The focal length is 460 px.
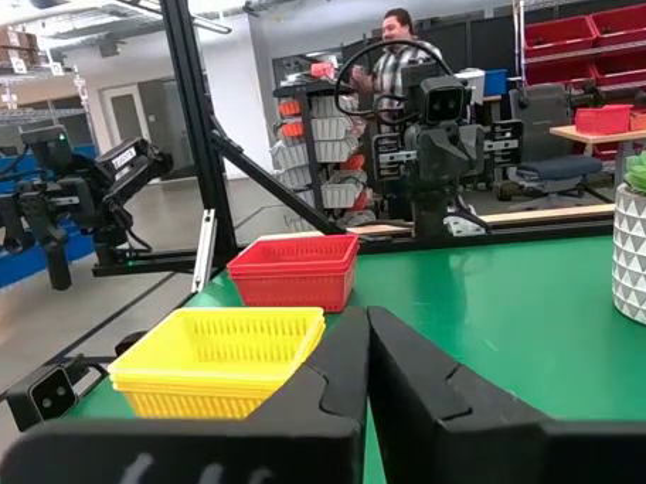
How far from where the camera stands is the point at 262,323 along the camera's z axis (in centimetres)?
42.3

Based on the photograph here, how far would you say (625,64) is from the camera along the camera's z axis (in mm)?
3530

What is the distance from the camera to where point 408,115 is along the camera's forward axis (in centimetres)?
61.6

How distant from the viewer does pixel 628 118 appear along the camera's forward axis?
6.971 feet

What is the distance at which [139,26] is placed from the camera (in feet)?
15.810

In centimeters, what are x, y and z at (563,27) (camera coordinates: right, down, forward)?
(187.5, -167.6, 357.8)

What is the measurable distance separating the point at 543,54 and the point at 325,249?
12.370 feet

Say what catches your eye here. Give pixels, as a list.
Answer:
- person [401,33]

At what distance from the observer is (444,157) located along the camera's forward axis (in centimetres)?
51.8

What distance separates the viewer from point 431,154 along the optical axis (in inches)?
21.17

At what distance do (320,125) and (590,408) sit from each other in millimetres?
2602

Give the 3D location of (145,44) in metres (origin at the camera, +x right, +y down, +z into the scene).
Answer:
(-1.904, -2.114, 4.874)

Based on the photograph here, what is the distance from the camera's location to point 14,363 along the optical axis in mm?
2584

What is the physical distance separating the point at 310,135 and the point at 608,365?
8.266 ft

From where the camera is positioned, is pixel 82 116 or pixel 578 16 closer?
pixel 578 16

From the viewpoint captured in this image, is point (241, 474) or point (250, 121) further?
point (250, 121)

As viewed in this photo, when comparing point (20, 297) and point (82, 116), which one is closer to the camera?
point (20, 297)

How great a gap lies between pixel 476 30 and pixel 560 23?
2.048 feet
